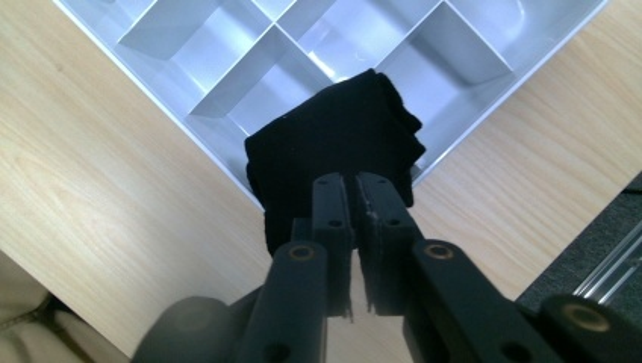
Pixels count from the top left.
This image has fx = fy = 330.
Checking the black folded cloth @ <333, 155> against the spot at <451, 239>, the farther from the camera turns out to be the spot at <451, 239>.
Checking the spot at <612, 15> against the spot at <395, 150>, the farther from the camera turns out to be the spot at <612, 15>.
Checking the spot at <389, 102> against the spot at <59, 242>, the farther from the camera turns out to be the spot at <59, 242>.
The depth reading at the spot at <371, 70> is 0.167 m.
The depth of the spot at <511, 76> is 0.190 m.
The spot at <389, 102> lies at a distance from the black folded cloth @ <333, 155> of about 0.038 m.
